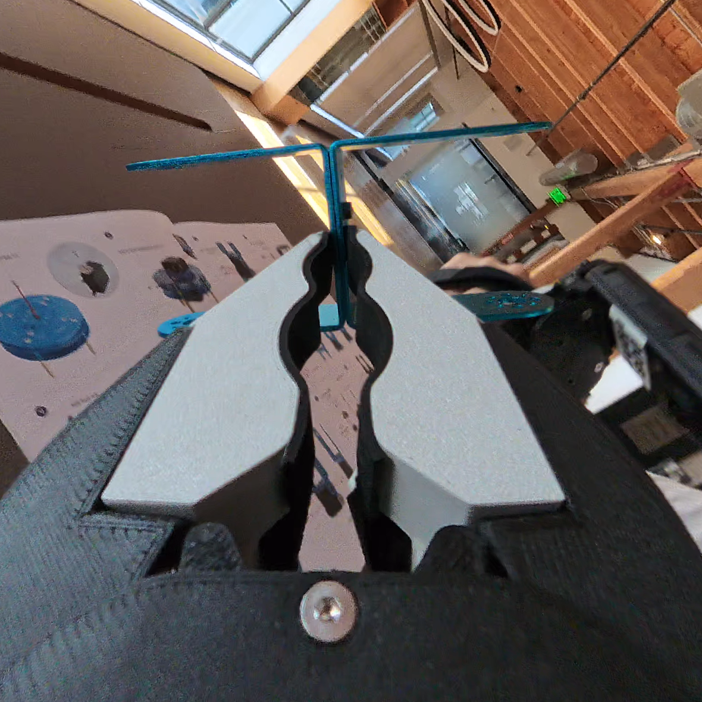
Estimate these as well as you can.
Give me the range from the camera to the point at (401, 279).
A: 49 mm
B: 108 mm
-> B
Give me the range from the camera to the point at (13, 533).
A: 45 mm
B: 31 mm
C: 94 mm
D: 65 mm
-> D
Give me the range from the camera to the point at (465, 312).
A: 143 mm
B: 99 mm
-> B
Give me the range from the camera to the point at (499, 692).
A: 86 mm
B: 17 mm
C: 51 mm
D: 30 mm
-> C
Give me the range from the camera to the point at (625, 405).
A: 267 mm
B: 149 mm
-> A
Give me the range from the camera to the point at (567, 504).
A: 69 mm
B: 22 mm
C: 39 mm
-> A
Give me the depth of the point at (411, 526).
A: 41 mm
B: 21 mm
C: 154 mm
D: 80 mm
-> D
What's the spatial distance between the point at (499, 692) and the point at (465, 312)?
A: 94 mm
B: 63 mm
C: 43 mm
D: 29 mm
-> B
